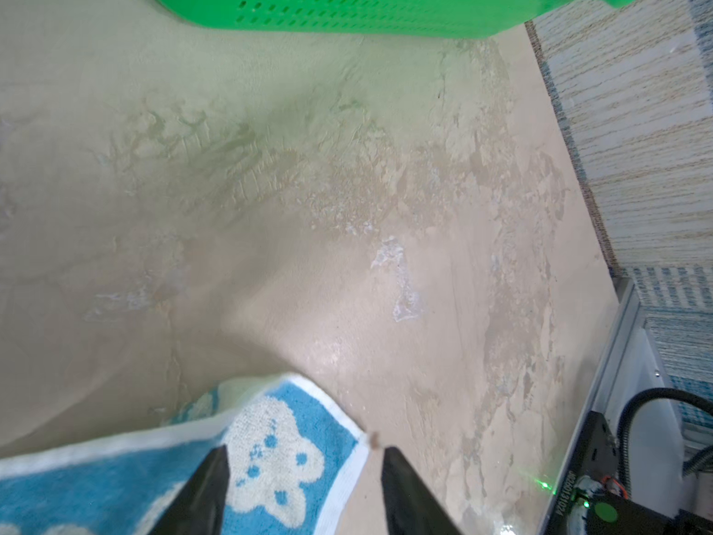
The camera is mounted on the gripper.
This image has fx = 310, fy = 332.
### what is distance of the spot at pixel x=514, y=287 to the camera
32.0cm

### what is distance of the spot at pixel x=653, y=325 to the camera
54.4cm

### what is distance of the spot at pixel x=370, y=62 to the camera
21.7cm

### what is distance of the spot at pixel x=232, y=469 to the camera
14.7cm

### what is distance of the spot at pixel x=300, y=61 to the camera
18.0cm

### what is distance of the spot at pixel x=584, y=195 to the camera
48.6cm

